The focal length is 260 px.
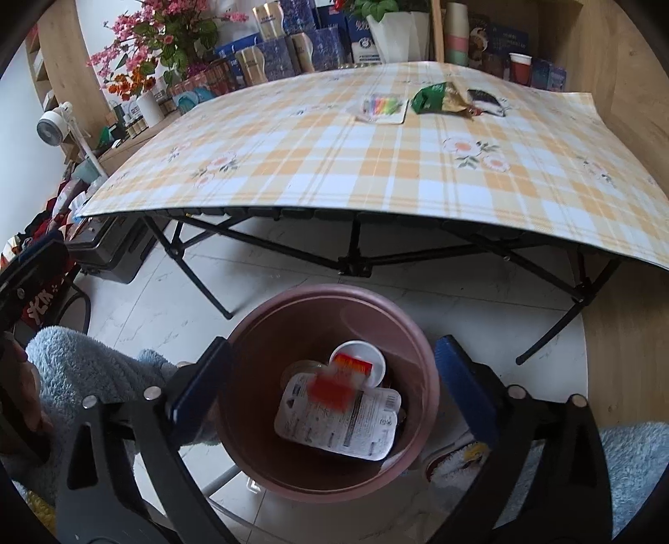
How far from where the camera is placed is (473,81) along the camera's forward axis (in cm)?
37.6

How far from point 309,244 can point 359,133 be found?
0.61 meters

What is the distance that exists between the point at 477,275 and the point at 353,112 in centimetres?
58.8

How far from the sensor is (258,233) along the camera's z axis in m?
0.93

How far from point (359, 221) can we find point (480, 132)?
0.627 ft

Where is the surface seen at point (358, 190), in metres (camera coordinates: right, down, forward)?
(0.018, -0.058, 0.186)

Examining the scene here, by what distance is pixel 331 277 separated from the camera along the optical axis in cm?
75.5

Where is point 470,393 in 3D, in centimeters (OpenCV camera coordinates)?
(4.8, 4.4, 7.4)

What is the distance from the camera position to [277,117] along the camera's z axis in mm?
331

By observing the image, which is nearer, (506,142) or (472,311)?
(506,142)

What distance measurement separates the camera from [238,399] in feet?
0.96

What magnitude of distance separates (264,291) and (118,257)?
749mm

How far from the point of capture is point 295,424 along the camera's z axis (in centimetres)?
31.2

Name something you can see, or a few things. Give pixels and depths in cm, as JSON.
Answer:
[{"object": "white printed package", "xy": [339, 423], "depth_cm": 29.4}, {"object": "blurred red-orange wrapper", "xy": [341, 381], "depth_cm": 33.5}, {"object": "dark wrapper", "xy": [487, 103], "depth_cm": 25.1}, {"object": "brown round bin", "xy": [402, 335], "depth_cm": 29.2}, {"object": "black case", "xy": [113, 251], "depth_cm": 80.7}]

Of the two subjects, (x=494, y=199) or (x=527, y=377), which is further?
(x=527, y=377)

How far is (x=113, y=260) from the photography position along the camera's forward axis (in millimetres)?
811

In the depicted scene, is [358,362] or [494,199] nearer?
[494,199]

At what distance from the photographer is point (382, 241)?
0.80 meters
